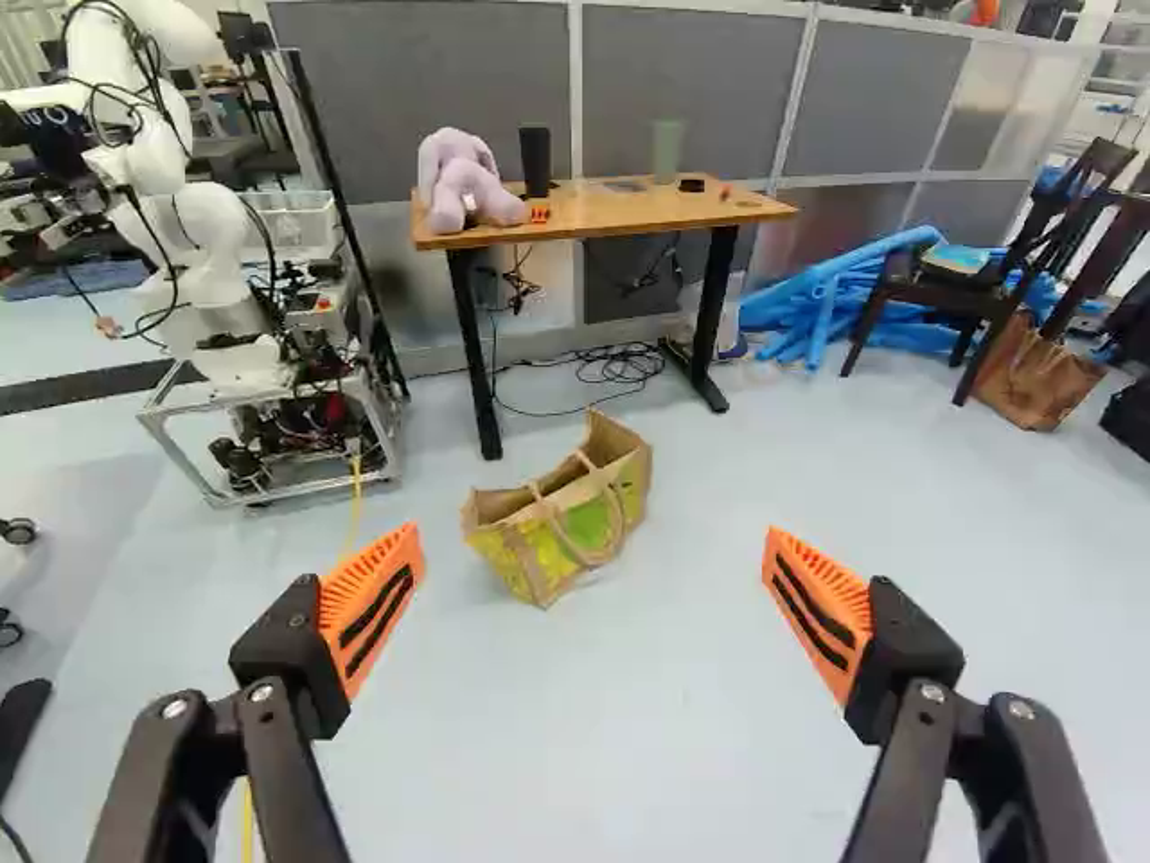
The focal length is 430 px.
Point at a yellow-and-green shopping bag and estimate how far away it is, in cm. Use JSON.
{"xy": [541, 549], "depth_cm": 100.1}
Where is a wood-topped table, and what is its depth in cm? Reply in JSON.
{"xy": [647, 220], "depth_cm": 111.5}
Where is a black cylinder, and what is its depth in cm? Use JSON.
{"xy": [536, 160], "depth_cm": 120.9}
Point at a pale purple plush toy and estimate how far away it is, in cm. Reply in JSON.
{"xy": [464, 180], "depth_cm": 96.9}
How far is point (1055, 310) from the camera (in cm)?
149.4
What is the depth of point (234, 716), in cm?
10.5
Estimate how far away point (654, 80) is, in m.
1.44
